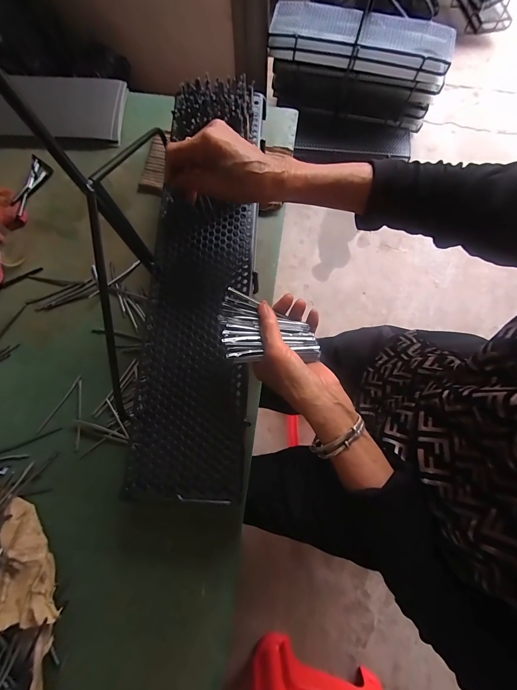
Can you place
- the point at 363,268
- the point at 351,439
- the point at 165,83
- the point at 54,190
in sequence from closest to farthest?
the point at 351,439 < the point at 54,190 < the point at 363,268 < the point at 165,83

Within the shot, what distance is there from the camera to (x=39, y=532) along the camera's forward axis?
0.399m

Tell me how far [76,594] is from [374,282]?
3.870 feet

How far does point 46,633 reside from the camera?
0.350m

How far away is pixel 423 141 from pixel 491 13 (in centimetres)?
74.3

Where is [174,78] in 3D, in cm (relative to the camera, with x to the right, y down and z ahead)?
(-35.9, -114.2, 124.1)

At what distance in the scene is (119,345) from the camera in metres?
0.472

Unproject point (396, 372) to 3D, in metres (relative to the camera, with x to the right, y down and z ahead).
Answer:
(0.189, 0.037, 0.397)

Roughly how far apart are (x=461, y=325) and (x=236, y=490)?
44.61 inches

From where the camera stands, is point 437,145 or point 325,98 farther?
point 437,145

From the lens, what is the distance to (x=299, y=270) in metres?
1.130

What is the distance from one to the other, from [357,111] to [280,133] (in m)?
0.949

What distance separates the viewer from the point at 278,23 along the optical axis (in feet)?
3.428

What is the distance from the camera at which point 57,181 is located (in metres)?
0.533

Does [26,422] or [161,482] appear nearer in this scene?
[161,482]

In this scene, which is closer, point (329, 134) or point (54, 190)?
point (54, 190)

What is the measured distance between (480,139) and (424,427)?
1717 millimetres

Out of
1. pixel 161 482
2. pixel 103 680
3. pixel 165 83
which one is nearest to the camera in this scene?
pixel 161 482

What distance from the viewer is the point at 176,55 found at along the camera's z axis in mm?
1159

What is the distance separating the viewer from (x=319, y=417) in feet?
0.927

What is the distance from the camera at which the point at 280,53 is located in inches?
41.34

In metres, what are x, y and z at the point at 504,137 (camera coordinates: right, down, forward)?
(1.151, -0.971, 1.356)

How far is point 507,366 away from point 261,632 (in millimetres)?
1022
